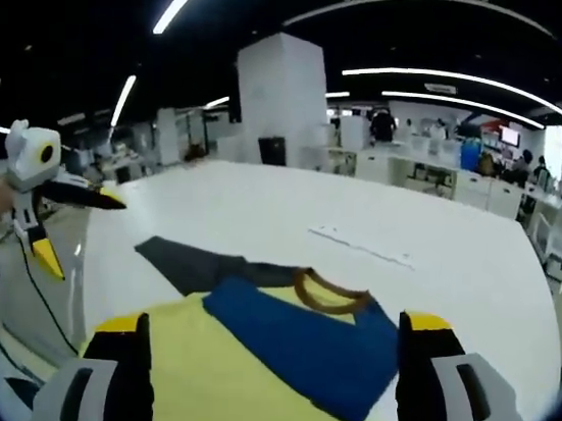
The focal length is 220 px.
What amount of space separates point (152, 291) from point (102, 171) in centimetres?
589.6

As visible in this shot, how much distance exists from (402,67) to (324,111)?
241.6 centimetres

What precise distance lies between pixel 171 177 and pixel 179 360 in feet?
4.613

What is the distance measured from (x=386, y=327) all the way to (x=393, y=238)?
0.299m

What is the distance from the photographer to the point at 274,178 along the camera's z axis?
3.650 ft

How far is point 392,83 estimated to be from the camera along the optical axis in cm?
522.0

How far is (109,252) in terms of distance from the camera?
48.1cm

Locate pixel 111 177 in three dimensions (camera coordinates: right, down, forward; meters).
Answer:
(-4.389, -0.914, 4.333)

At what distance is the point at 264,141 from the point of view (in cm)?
271.7

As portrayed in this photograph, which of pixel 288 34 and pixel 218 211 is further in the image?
pixel 288 34

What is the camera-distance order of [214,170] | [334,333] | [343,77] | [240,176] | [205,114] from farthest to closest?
1. [205,114]
2. [343,77]
3. [214,170]
4. [240,176]
5. [334,333]

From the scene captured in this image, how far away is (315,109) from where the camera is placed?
3.127 m

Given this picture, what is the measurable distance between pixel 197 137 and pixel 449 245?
25.399 ft

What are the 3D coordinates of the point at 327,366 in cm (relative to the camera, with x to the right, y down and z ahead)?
(6.0, 19.0, 21.0)

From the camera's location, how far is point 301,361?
8.73 inches

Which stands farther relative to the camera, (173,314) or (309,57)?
(309,57)

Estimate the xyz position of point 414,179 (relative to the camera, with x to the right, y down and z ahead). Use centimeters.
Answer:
(282.6, -67.3, 392.6)

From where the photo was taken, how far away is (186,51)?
2.926 m

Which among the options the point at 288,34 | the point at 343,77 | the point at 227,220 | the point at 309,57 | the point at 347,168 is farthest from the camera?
the point at 343,77

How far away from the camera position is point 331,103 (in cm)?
699.3

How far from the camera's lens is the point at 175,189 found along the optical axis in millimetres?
1074

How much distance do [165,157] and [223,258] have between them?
6997 mm

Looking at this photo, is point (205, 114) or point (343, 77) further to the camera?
point (205, 114)
